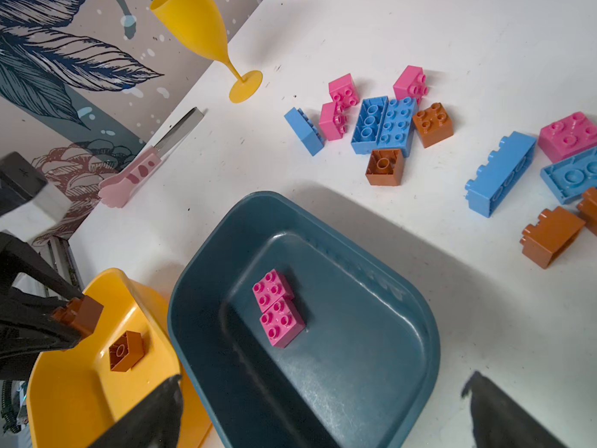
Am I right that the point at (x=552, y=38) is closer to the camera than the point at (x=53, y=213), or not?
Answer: no
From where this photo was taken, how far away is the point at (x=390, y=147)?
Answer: 0.307 meters
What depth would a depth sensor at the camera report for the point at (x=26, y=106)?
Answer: 0.592 meters
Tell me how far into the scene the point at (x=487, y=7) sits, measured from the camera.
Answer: 0.343 meters
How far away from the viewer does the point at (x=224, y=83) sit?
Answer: 0.609 meters
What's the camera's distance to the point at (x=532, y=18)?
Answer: 0.304 meters
